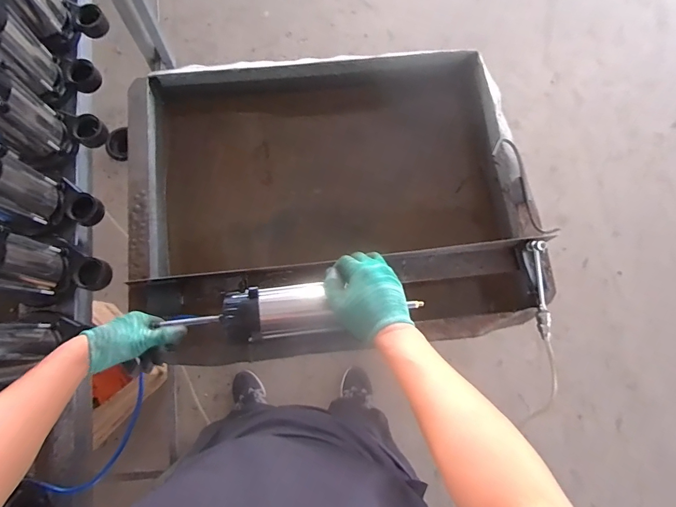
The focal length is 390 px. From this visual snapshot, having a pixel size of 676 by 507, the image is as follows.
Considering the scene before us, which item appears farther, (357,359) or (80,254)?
(357,359)

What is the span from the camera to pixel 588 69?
1975mm

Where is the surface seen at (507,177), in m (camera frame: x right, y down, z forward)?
(0.330, -0.151, 0.805)

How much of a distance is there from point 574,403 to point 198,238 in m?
1.484

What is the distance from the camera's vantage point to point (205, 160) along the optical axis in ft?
2.980

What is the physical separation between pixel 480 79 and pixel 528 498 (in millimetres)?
779

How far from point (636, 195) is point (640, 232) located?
0.512 feet

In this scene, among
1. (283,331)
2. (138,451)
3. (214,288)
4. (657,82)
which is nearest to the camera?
(283,331)

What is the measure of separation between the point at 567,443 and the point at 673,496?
1.419ft

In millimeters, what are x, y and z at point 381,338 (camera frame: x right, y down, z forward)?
(52, 107, 504)

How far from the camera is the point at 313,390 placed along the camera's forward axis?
4.626 ft

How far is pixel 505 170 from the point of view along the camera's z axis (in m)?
0.805

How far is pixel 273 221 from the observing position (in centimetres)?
92.0

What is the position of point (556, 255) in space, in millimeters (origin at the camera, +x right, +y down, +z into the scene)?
(896, 6, 1708)

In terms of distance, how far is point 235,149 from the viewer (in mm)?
936

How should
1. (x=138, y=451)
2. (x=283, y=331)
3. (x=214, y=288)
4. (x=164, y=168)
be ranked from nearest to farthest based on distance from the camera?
(x=283, y=331) → (x=214, y=288) → (x=164, y=168) → (x=138, y=451)

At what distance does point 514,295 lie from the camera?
0.917 meters

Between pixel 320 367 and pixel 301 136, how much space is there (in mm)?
834

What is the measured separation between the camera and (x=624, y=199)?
1742 mm

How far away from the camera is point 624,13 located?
6.406ft

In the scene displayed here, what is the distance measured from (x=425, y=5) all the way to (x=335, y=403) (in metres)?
1.856

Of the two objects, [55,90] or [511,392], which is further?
[511,392]

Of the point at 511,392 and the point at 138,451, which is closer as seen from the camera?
the point at 138,451
